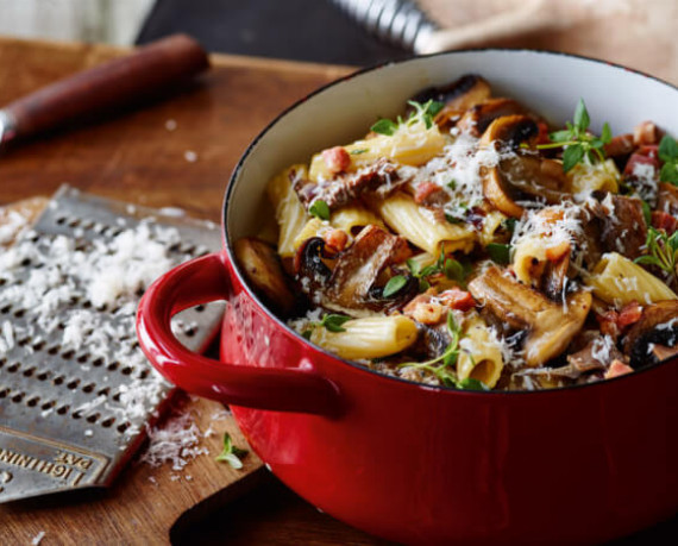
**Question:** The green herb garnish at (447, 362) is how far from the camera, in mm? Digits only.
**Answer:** 441

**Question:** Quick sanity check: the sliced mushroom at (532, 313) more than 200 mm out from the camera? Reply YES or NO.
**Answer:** YES

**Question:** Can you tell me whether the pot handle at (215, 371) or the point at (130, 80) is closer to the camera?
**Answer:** pot handle at (215, 371)

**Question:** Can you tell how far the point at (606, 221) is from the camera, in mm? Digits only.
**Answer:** 480

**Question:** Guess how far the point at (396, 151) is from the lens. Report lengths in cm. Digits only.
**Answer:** 50.3

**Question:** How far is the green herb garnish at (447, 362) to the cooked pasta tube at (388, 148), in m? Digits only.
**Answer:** 0.098

